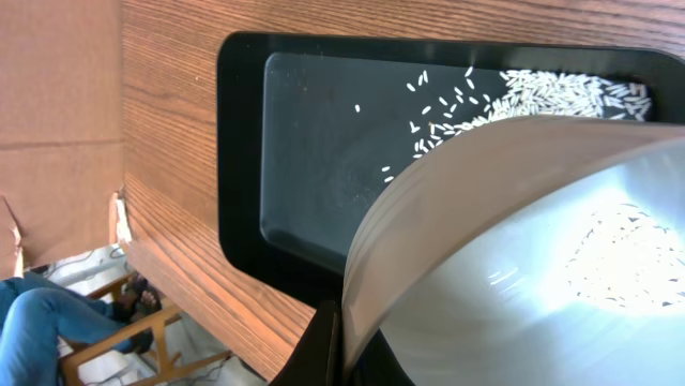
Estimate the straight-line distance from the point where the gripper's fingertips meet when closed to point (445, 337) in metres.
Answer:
0.058

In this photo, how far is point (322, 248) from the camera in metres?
0.291

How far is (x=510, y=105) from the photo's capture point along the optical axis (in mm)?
192

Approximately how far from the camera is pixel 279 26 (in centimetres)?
26.6

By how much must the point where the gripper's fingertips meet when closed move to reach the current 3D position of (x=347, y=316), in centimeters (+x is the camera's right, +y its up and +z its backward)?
(0.2, 0.6, 1.6)

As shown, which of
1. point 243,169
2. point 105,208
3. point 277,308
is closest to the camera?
point 243,169

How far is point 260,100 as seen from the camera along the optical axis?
289mm

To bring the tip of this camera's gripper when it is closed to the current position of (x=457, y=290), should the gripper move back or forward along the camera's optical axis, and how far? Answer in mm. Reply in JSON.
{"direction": "forward", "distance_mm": 37}

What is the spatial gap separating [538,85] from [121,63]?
1.396 feet

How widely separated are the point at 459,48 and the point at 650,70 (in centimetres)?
8.7

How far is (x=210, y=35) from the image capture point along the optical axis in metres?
0.309

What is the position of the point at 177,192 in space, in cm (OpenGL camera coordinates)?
(-18.8, 0.2, -39.1)

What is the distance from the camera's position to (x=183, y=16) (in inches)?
12.68

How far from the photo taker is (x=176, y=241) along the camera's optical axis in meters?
0.415

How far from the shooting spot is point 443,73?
20.7 centimetres

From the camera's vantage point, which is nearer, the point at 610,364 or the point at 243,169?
the point at 610,364

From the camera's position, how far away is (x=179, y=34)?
33.1cm

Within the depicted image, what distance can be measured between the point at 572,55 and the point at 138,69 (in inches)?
15.86

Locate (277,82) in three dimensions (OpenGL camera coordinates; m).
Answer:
(-0.053, 0.089, -0.277)

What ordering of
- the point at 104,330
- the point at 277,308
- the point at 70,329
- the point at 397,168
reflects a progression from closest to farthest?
the point at 397,168 < the point at 277,308 < the point at 70,329 < the point at 104,330

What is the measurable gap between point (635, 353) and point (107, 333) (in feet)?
5.741

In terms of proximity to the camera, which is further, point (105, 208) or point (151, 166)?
point (105, 208)

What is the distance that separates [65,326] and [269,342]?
1332 mm

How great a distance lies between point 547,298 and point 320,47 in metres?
0.204

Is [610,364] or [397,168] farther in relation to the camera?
[397,168]

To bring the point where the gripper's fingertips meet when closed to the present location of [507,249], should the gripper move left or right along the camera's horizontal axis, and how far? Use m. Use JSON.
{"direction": "right", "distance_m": 0.062}

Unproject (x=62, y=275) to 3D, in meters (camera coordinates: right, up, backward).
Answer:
(-1.533, -0.440, -1.874)
